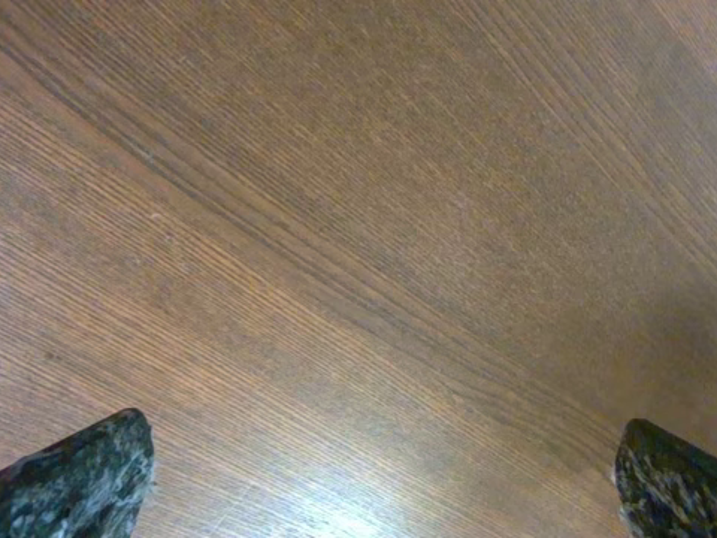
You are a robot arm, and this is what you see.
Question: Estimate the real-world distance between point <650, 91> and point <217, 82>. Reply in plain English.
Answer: They're about 270 mm apart.

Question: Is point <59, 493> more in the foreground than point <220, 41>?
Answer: Yes

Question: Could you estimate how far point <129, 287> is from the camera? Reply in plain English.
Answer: Roughly 236 mm.

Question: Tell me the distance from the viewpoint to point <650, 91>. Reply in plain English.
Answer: Estimated at 305 mm.

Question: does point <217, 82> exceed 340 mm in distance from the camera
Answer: No

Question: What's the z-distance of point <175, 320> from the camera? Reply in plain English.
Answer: 244 mm.

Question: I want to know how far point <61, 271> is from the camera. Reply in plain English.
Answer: The depth is 228 mm.

